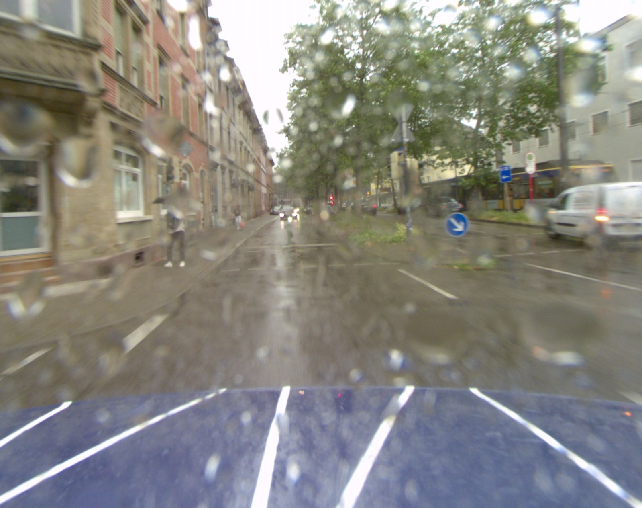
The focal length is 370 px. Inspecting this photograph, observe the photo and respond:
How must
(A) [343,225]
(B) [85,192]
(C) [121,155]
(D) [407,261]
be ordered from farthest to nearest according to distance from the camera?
(A) [343,225], (D) [407,261], (C) [121,155], (B) [85,192]

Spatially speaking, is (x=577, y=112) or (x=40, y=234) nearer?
(x=40, y=234)

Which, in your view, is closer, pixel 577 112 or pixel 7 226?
pixel 7 226

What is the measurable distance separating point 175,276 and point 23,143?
14.4 ft

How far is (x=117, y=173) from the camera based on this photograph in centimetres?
860

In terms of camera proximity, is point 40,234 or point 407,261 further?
point 407,261

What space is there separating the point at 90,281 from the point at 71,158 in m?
2.70

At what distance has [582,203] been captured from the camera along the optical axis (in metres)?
11.2

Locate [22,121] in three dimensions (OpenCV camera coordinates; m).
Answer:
(-5.62, -2.45, 6.05)

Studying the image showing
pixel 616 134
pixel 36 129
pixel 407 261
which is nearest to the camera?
pixel 36 129

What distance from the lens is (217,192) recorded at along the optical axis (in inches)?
807

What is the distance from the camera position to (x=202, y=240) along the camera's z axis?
650 inches

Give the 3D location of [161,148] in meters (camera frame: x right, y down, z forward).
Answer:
(-5.37, -3.47, 11.29)

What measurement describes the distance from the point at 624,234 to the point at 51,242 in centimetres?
1312

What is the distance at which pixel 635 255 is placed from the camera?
388 inches

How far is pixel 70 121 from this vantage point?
21.9ft

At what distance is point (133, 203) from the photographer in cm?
998

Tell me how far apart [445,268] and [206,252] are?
8244 mm

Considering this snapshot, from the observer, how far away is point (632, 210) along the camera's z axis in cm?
963

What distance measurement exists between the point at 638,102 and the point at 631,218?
22460mm

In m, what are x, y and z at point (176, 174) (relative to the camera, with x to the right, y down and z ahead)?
(-4.70, -2.54, 11.08)

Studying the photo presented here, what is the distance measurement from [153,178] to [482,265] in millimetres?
9262

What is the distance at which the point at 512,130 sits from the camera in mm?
24689
